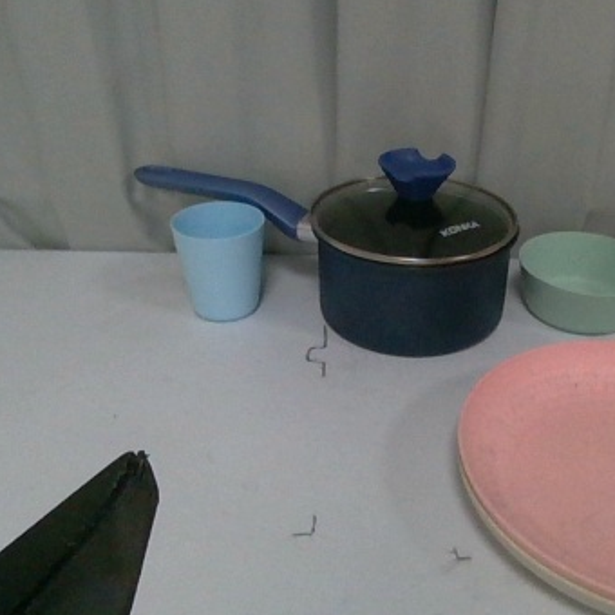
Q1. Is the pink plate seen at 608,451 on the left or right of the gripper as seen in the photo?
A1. Right.

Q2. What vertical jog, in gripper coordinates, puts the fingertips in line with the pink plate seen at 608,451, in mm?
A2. Down 246 mm.

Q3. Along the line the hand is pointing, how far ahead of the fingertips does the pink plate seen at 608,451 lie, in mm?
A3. Around 282 mm.

